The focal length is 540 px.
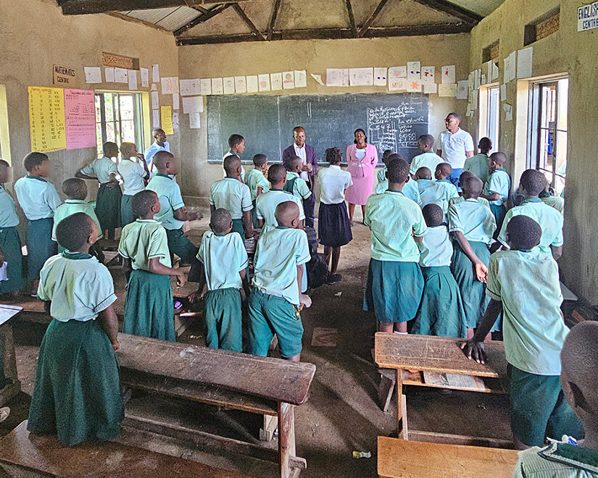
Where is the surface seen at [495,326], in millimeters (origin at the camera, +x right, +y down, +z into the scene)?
(1248, 555, 3422)

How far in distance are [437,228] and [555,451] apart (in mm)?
2310

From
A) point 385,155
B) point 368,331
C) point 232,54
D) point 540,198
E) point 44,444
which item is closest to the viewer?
point 44,444

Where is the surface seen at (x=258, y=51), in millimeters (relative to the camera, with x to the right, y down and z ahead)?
(-624, -2883, 8286)

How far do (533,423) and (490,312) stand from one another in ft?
1.53

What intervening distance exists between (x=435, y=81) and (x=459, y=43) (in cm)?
60

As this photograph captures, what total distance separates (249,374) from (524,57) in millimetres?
4095

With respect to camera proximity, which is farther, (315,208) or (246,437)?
(315,208)

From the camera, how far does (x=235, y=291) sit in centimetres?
306

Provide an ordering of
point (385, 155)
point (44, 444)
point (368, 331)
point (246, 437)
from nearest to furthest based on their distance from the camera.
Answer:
point (44, 444)
point (246, 437)
point (368, 331)
point (385, 155)

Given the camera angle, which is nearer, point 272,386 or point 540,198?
point 272,386

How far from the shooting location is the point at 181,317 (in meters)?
3.85

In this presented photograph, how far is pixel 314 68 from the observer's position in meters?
8.14

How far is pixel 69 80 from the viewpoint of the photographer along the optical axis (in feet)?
19.4

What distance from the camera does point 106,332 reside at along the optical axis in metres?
2.29

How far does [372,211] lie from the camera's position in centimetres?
323

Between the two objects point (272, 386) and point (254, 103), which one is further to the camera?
point (254, 103)

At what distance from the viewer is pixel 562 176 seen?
4413 millimetres

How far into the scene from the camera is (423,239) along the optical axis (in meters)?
3.22

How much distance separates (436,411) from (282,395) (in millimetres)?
1205

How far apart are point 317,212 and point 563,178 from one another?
4.66 metres

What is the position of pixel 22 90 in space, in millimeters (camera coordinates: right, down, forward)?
(-2666, -1431, 5213)

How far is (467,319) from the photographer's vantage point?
136 inches
